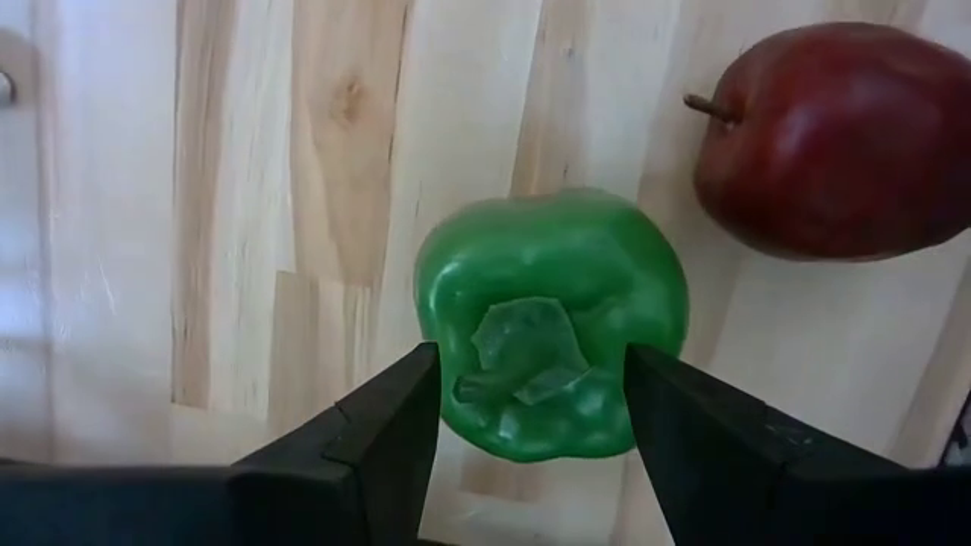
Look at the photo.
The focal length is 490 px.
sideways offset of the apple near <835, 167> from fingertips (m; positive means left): -0.074
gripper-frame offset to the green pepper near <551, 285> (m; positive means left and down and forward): (-0.004, -0.014, 0.013)
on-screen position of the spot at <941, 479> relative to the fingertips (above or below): below
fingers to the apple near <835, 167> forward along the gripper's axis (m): 0.024
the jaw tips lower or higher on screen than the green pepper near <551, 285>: lower
